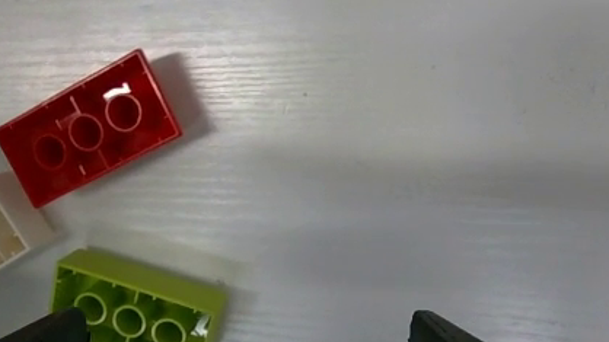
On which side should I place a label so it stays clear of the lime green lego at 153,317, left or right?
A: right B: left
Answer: A
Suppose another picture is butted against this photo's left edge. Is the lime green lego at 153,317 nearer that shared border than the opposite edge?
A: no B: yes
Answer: B
